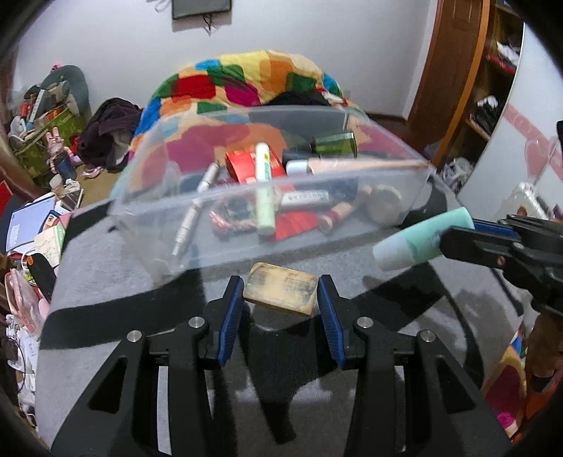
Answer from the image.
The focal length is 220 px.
Input: Check: the mint tube located at (419, 242) nearer than 3 inches to camera? Answer 'not visible' if you can't see it.
Output: no
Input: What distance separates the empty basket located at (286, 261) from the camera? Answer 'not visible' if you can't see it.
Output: not visible
